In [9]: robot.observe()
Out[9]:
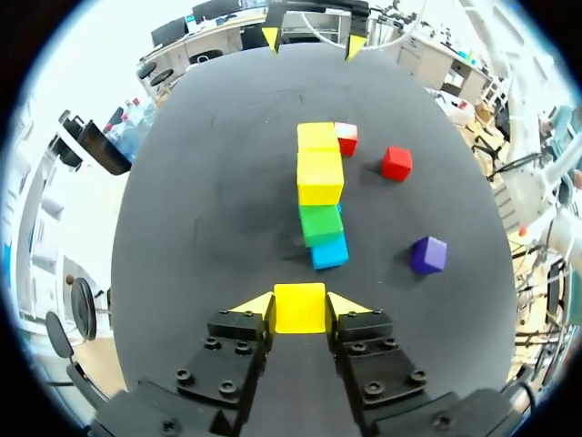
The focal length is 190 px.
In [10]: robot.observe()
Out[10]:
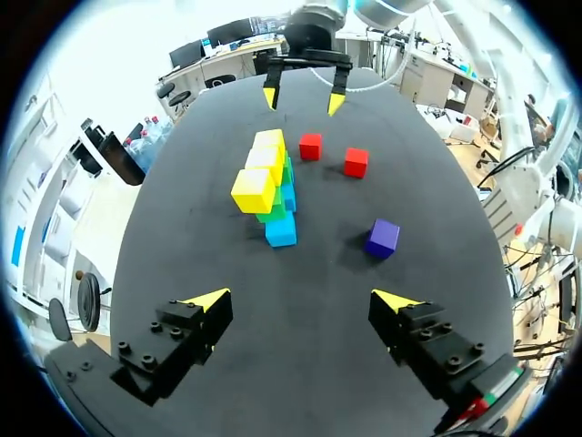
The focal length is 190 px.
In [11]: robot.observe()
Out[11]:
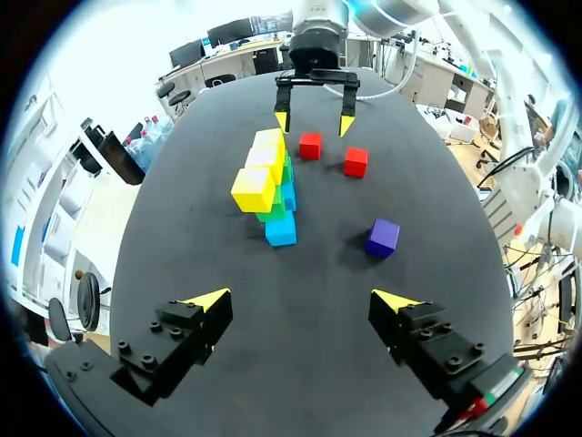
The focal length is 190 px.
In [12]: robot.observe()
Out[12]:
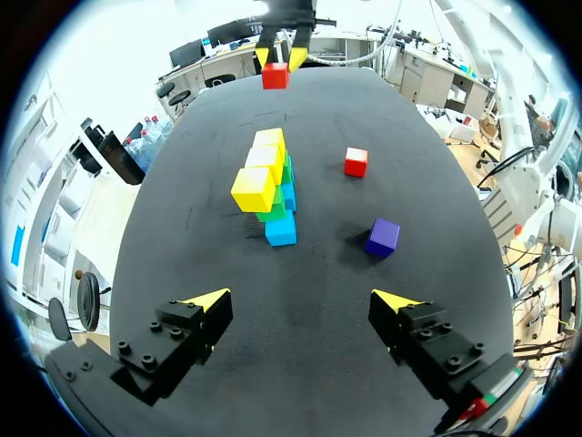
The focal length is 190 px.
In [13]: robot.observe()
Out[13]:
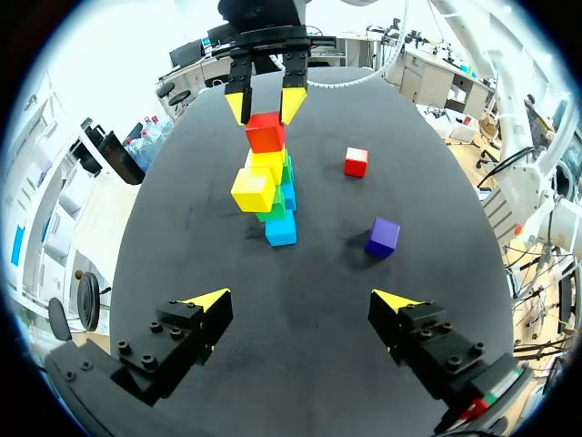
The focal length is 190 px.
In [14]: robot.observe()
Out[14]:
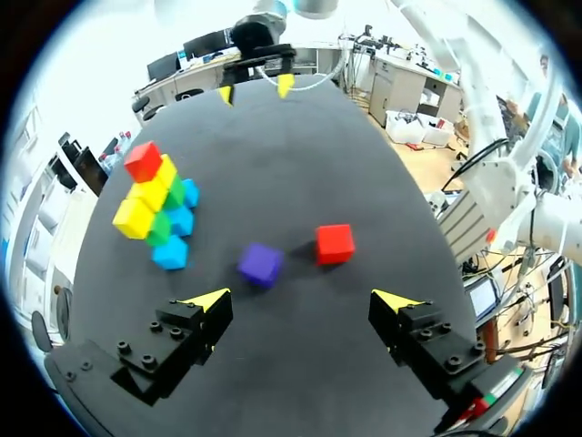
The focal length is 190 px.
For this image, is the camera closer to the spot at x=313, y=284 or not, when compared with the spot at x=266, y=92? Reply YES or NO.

YES

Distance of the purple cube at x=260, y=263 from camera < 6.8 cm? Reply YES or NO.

NO

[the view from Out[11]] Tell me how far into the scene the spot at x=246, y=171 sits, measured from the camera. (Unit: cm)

16.8 cm

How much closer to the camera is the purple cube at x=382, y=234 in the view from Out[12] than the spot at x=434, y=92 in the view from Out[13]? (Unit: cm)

101.7 cm

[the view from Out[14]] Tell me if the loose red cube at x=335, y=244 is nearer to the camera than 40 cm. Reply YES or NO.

YES

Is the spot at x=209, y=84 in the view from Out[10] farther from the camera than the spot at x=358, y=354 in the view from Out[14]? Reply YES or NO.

YES

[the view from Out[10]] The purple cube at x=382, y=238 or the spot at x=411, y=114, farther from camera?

the spot at x=411, y=114

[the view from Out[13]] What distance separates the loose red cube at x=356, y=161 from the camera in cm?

24.4 cm

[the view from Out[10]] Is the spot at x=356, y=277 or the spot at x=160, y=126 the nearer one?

the spot at x=356, y=277

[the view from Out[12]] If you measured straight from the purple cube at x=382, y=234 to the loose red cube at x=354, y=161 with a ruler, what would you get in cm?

11.2 cm

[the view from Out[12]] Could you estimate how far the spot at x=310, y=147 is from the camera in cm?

30.8 cm

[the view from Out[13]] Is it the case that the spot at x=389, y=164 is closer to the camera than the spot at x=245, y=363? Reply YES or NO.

NO

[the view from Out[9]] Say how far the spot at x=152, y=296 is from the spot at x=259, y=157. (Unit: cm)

23.7 cm

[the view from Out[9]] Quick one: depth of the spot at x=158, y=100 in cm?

159.9 cm

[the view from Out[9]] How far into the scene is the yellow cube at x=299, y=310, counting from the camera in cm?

10.5 cm

